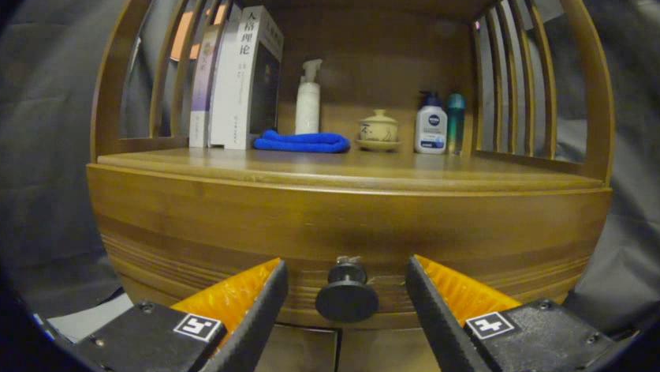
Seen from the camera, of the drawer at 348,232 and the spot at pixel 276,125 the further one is the spot at pixel 276,125.
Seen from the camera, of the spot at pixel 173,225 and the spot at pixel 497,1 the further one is the spot at pixel 497,1.
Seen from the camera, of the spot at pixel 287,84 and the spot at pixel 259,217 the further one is the spot at pixel 287,84.
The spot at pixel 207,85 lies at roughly 13 in from the camera.
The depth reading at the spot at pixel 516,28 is 9 in.
